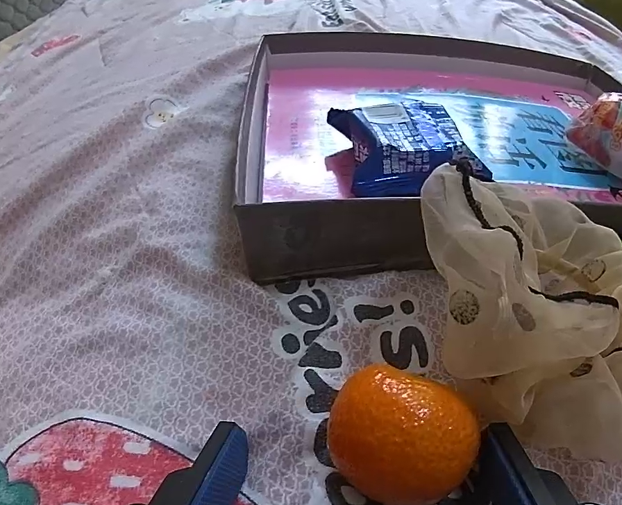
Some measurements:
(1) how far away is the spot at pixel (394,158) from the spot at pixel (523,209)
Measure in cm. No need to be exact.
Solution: It comes to 7cm.
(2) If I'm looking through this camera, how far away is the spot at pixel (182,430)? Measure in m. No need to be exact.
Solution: Looks like 0.12m.
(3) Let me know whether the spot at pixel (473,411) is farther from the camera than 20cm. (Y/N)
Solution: N
